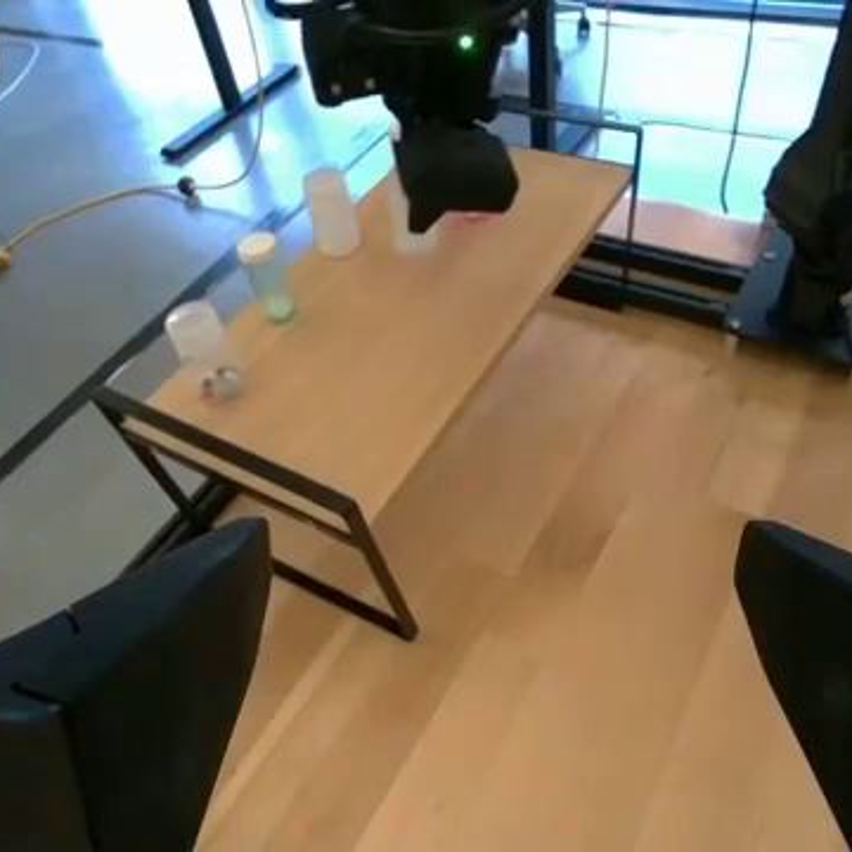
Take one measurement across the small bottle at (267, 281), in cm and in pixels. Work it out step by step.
Actual size ≈ 6.8 cm
Edge pixels: (253, 233), (280, 324)
Size in the image = √((280 - 253)² + (324 - 233)²) = 95 px
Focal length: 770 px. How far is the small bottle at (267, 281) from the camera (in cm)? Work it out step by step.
Depth = focal length · actual size / size in the image = 770 · 6.8 / 95 = 55.1 cm
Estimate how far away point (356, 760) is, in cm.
48.5
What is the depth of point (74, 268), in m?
2.48
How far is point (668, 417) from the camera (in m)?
0.64
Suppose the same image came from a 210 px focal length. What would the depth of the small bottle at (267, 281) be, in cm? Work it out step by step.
Depth = focal length · actual size / size in the image = 210 · 6.8 / 95 = 15.0 cm
